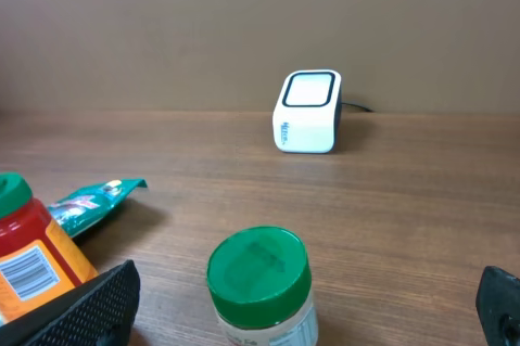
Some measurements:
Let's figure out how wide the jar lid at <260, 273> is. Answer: 6.0 cm
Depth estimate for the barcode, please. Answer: 25.0 cm
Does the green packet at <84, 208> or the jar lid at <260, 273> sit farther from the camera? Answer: The green packet
